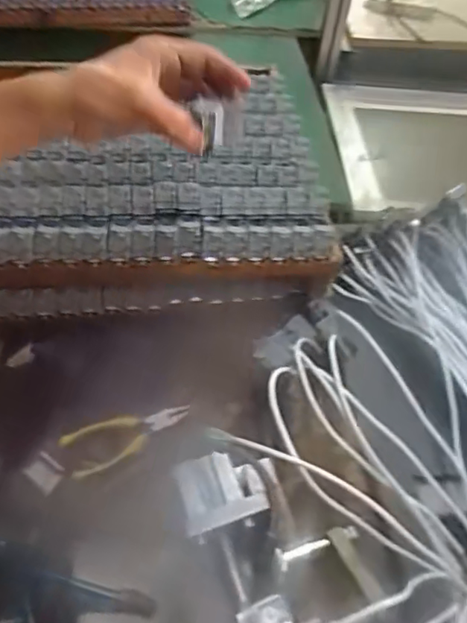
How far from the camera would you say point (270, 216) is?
0.614 m

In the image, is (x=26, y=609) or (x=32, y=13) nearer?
(x=26, y=609)

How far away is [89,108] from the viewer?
40.5 centimetres

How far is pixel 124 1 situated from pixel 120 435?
84.0cm

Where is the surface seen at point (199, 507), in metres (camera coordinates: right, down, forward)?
(-0.028, 0.157, 0.483)

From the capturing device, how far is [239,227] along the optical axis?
0.590 m

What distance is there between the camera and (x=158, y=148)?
0.646 metres

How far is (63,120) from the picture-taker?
41.3cm

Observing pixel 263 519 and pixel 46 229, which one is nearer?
pixel 263 519

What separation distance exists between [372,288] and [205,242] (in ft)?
0.792

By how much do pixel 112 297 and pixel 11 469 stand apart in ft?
0.633

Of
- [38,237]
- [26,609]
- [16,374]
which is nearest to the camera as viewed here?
[26,609]

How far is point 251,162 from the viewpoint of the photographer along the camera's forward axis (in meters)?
0.652

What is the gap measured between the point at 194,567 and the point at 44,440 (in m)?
0.196

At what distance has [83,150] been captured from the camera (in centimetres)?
64.0

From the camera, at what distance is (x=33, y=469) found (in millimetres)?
555

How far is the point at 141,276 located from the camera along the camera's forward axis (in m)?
0.597

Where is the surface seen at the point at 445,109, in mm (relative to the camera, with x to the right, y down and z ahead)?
(418, -400, 1106)

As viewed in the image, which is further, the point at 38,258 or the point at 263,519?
the point at 38,258

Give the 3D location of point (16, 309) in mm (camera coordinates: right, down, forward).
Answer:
(-233, -3, 611)

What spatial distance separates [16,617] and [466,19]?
1317mm

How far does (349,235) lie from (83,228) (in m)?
0.339

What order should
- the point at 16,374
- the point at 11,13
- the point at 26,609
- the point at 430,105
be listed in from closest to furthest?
1. the point at 26,609
2. the point at 16,374
3. the point at 11,13
4. the point at 430,105
